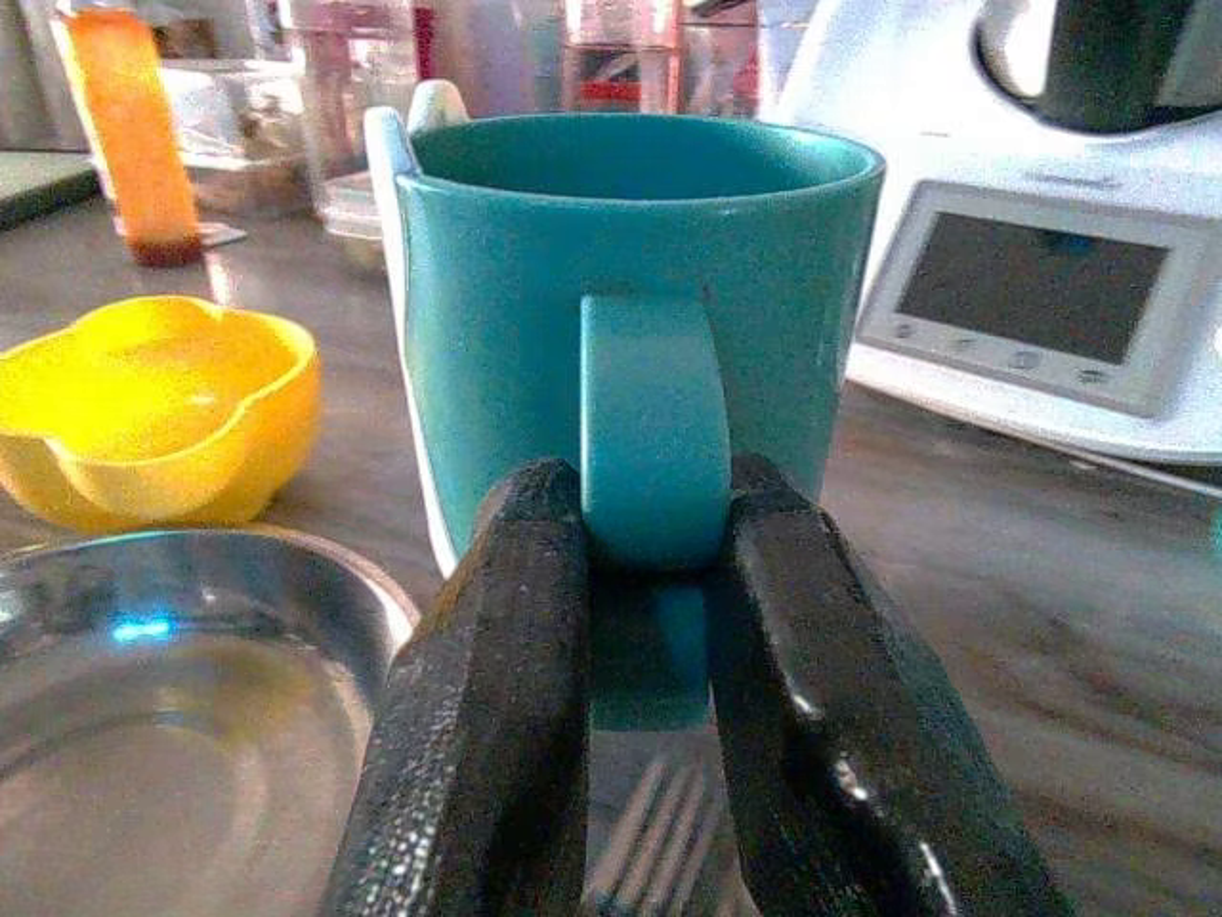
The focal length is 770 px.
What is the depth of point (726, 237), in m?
0.094
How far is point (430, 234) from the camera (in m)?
0.105
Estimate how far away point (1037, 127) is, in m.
0.336
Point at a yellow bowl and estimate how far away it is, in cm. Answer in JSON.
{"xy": [167, 409], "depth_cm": 30.5}
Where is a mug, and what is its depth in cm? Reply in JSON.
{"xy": [625, 291], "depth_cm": 9.4}
